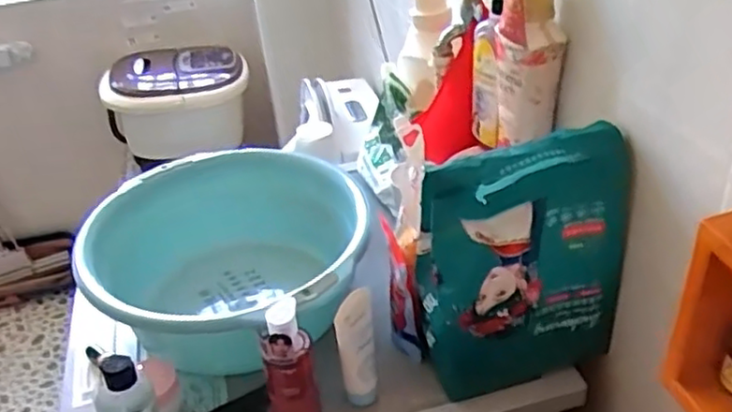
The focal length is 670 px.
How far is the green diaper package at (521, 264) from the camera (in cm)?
74.6
